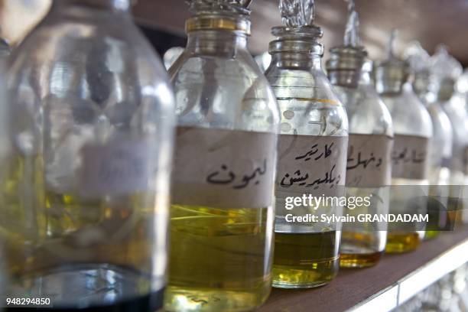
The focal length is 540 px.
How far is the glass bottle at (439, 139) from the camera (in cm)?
85.2
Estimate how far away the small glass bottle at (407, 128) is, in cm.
71.2
